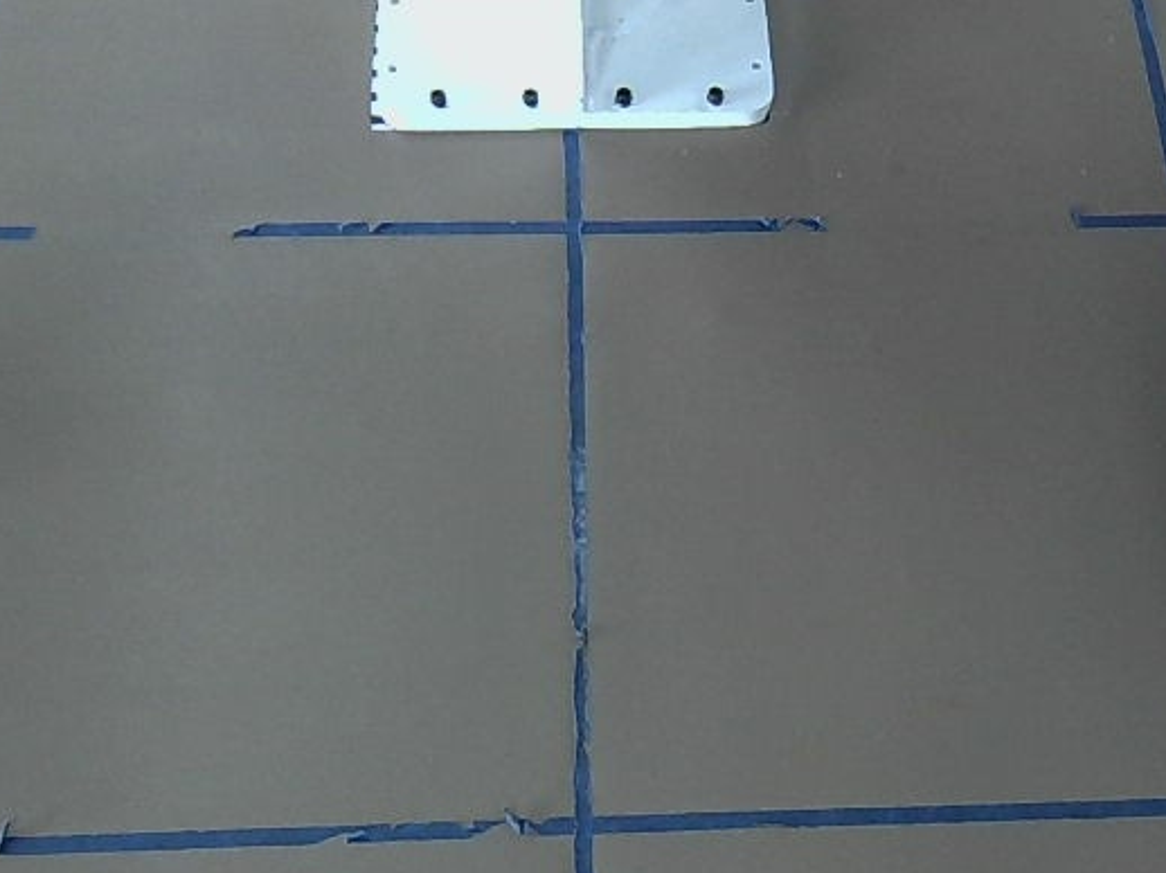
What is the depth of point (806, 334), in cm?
97.2
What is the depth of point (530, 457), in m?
0.926
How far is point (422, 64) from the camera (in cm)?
102.8
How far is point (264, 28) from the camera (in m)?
1.060
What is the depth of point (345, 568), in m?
0.891
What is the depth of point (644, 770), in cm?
84.6
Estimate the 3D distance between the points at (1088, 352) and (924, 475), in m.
0.143
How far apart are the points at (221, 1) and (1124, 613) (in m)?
0.729
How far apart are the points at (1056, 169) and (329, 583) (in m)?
0.549
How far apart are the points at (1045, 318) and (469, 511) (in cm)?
38.3
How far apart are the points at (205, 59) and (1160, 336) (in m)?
0.656
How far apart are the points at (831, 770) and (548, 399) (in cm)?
28.7
